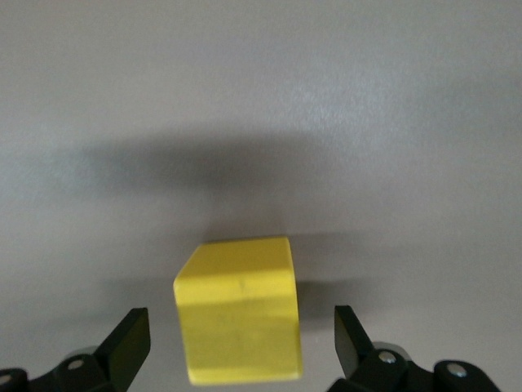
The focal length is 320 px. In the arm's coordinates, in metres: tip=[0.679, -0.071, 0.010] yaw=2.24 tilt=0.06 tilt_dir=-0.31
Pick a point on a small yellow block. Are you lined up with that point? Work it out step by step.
Small yellow block: at (234, 287)
Where the gripper would land: (242, 312)
Error right in the picture ≈ 0.002 m
Error up in the picture ≈ 0.028 m
Picture right, in the arm's axes = (cos(yaw), sin(yaw)) = (cos(2.24), sin(2.24)) = (-0.620, 0.784)
Picture up, in the arm's axes = (-sin(yaw), cos(yaw)) = (-0.784, -0.620)
Move = error right × picture right + error up × picture up = 0.002 × (-0.620, 0.784) + 0.028 × (-0.784, -0.620) = (-0.023, -0.016) m
Goal = tip + move = (0.679, -0.071) + (-0.023, -0.016) = (0.656, -0.087) m
Length of the move = √((-0.023)² + (-0.016)²) = 0.028 m
Lined up (within 0.02 m)? 0.028 ≥ 0.02, so no
